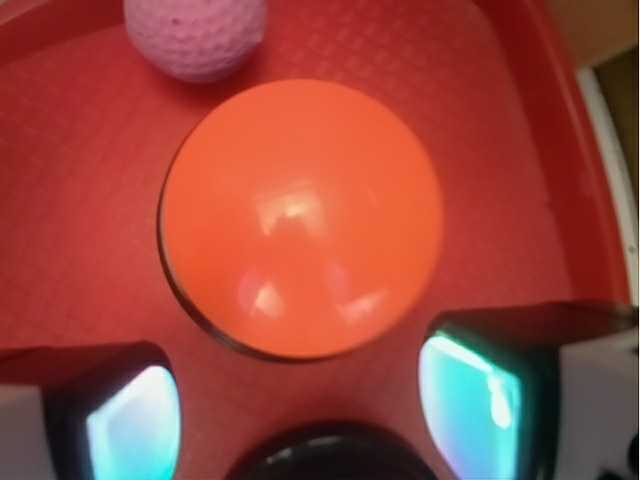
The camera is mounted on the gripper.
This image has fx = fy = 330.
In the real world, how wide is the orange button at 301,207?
around 0.071 m
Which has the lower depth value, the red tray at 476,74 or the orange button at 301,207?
the orange button
